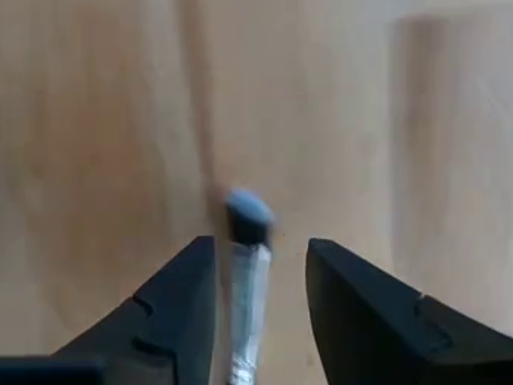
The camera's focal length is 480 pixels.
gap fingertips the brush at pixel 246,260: 13 mm.
